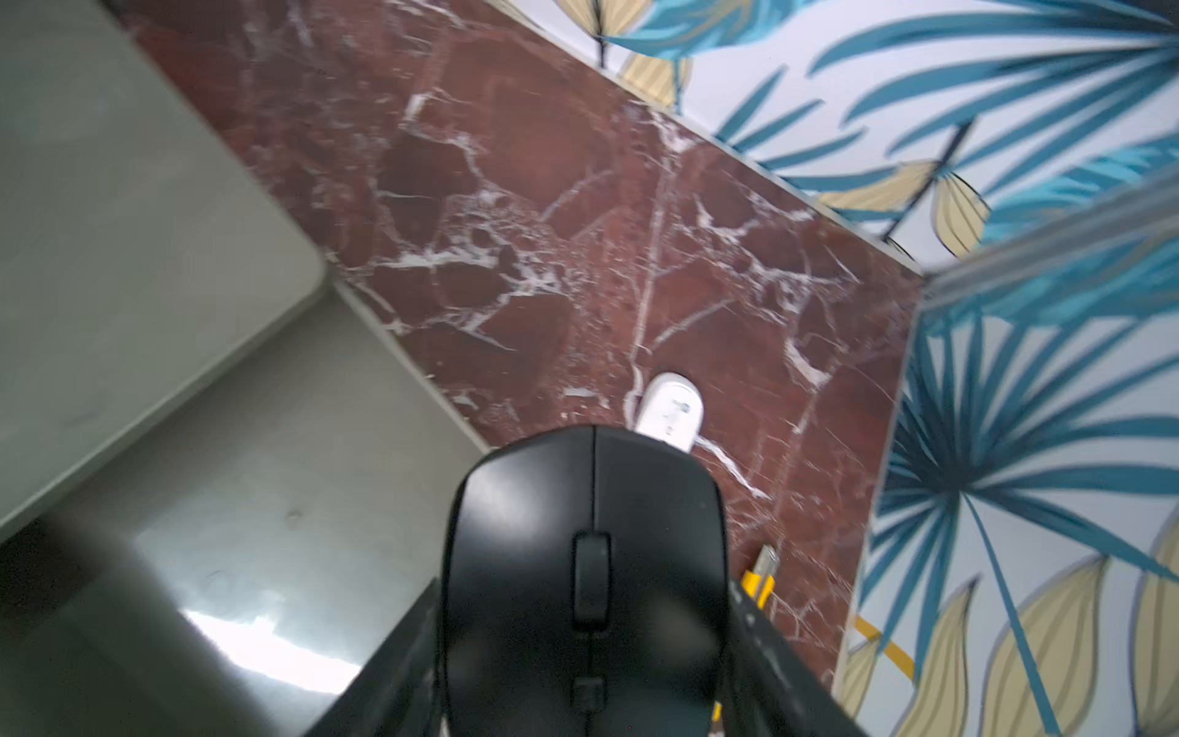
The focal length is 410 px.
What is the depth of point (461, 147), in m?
0.45
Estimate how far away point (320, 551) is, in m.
0.23
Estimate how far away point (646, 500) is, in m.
0.08
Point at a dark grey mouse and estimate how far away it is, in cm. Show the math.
Pixel: (587, 564)
Opposite edges: (442, 581), (726, 581)
Size in pixels = 726 − 442 = 284 px
Physical size ≈ 5.3 cm
Distance from the camera = focal length × physical size / size in pixels = 410 × 5.3 / 284 = 7.7 cm
